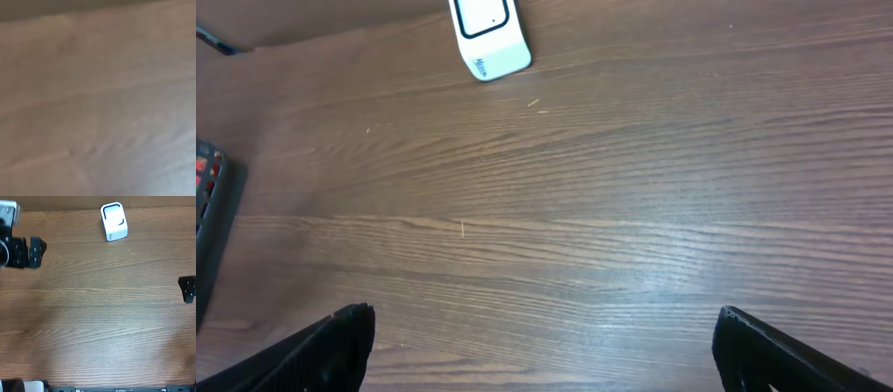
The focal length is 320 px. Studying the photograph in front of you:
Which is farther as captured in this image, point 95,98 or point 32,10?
point 32,10

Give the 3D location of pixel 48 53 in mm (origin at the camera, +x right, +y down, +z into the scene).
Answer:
(-81, -76, 585)

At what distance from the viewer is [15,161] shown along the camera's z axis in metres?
0.514

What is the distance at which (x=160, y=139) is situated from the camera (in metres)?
0.492

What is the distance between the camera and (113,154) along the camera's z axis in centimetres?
49.5

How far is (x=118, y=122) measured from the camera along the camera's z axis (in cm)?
51.5

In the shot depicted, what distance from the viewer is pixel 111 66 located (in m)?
0.557

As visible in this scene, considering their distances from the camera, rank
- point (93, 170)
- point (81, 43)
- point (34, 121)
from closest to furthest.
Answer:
point (93, 170), point (34, 121), point (81, 43)

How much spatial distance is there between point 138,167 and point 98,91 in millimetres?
146

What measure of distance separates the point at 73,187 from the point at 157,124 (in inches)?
6.38

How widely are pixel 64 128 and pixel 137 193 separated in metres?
0.157

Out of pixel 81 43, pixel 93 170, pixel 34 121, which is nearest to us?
pixel 93 170

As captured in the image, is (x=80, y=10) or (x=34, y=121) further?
(x=80, y=10)

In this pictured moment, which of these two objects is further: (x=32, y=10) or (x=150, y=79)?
(x=32, y=10)

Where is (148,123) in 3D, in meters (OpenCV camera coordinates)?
(0.082, 0.041, 0.506)

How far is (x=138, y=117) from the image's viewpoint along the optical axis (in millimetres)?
513

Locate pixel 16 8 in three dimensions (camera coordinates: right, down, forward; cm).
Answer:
(-14.0, -15.8, 62.5)

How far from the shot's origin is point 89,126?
0.520 meters

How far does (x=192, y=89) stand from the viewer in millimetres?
518

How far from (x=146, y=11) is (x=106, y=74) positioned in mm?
147

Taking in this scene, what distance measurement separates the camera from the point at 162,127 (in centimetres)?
50.0

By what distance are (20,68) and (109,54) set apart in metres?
0.153

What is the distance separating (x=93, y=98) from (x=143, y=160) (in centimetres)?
13.5
